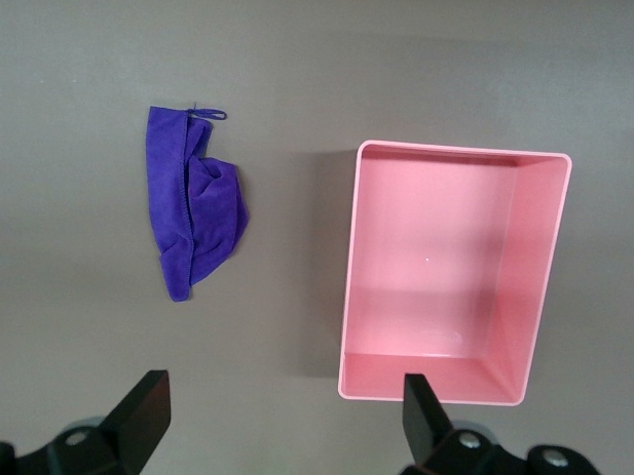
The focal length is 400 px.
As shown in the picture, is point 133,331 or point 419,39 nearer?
point 419,39

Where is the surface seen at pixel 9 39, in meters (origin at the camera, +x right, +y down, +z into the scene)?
(-0.384, -0.248, 0.493)

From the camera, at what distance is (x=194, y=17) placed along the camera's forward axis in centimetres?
49.0

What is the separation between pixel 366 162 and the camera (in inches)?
20.86

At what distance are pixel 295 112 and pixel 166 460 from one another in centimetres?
58.1

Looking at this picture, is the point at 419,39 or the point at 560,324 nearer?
the point at 419,39

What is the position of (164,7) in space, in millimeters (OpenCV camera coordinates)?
(-188, -285, 487)

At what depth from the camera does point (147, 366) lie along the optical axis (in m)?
0.601

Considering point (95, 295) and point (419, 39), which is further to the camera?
point (95, 295)

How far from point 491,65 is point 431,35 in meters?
0.088

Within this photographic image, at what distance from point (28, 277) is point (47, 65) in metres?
0.293

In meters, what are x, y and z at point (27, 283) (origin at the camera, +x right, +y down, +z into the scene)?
(-0.417, 0.067, 0.567)

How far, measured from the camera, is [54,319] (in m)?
0.581

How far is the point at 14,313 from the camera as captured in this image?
57.7cm

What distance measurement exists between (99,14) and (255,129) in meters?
0.235

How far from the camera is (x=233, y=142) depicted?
527 millimetres

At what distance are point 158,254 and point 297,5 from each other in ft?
1.240

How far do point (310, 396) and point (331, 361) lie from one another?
0.224 feet

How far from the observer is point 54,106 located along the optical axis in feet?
1.680

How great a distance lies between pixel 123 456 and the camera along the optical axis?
11.5 centimetres

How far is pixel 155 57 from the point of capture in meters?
0.500
